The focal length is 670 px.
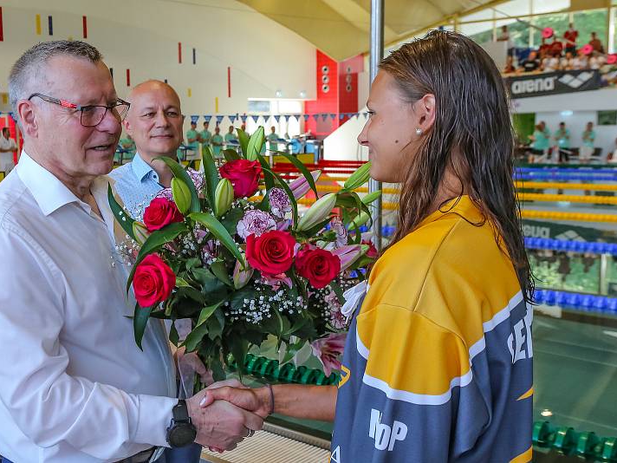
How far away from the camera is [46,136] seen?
1488 mm

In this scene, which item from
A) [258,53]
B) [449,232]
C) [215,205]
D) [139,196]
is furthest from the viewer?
[258,53]

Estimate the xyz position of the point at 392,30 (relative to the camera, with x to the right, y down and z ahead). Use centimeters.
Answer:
(93, -221, 741)

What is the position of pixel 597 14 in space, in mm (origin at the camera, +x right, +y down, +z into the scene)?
(7957, -5978, 18588)

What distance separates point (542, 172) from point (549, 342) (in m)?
10.9

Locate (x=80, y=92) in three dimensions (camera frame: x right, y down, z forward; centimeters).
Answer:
(-50, -30, 147)

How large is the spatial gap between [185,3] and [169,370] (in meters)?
17.5

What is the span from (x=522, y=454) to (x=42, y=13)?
608 inches

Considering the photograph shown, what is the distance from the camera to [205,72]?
1774 cm

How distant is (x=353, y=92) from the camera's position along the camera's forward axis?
17965 mm

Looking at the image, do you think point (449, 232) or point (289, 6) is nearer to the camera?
point (449, 232)

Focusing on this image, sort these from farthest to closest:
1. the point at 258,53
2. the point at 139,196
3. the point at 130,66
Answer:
1. the point at 258,53
2. the point at 130,66
3. the point at 139,196

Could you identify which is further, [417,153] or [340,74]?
[340,74]

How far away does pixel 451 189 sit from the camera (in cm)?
114

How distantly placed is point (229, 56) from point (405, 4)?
842 cm

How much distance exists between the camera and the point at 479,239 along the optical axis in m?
1.08

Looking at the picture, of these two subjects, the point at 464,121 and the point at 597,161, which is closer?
the point at 464,121

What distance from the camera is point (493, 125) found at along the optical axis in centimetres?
115

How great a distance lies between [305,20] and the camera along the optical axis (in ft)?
55.4

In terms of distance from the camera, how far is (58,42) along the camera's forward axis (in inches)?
58.7

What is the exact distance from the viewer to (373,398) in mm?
1058

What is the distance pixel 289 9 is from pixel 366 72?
8.30 feet

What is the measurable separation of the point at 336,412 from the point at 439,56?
629mm
